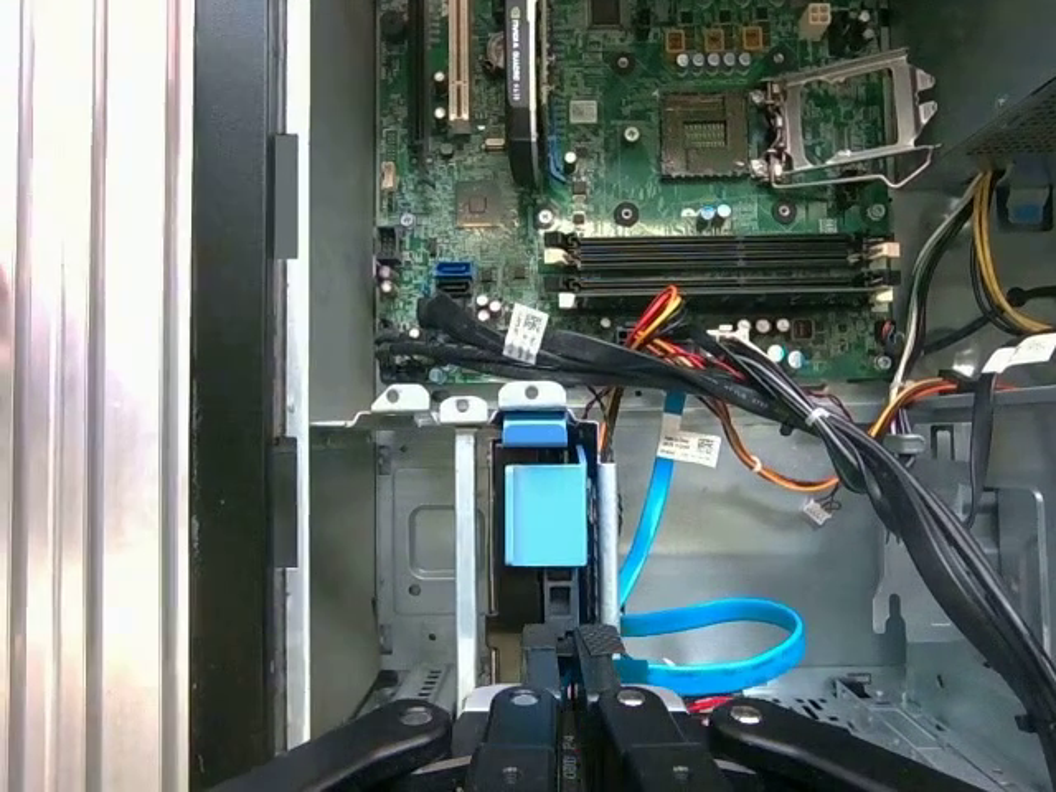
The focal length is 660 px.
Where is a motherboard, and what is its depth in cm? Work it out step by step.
Location: (584, 155)
Edges: (378, 190), (888, 190)
Size in pixels = 888 - 378 = 510 px
Real size ≈ 24.3 cm
Distance = focal length × real size / size in pixels = 660 × 24.3 / 510 = 31.4 cm
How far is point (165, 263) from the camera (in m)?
0.340
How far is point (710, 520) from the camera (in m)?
0.323
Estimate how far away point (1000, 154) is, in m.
0.278
